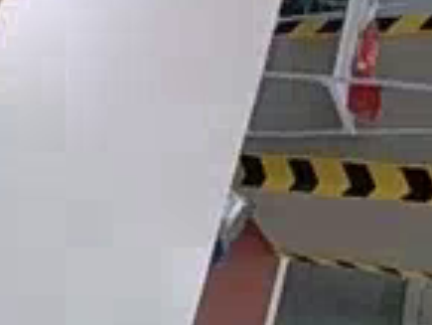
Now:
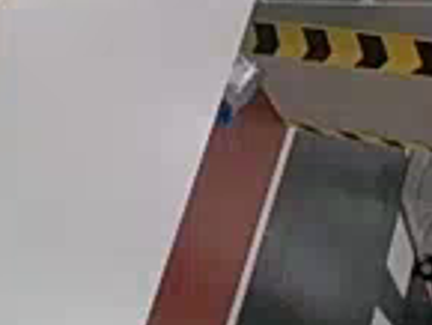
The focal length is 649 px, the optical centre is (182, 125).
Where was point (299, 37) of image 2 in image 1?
[285, 168]
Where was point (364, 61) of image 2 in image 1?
[352, 189]
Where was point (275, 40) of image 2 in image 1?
[262, 172]
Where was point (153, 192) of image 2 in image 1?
out of view
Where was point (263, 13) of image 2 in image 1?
[249, 145]
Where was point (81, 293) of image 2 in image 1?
out of view
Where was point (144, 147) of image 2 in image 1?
out of view
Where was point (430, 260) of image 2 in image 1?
out of view
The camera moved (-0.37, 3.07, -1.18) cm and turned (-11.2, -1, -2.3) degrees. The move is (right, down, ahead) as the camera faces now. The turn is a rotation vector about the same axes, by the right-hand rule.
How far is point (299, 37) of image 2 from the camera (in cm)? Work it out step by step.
Match in image 1: (285, 168)
Lens distortion: small
With the camera's turn undone = (285, 168) rotated by (11.2, 1, 2.3) degrees = (298, 45)
Parallax in y = 45 - 37 = 8 px, too small to triangulate
Estimated depth ≈ 225.4 cm
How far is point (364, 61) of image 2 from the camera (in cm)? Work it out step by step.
Match in image 1: (352, 189)
Lens distortion: small
With the camera's turn undone = (352, 189) rotated by (11.2, 1, 2.3) degrees = (364, 69)
Parallax in y = 69 - 61 = 8 px, too small to triangulate
Estimated depth ≈ 215.5 cm
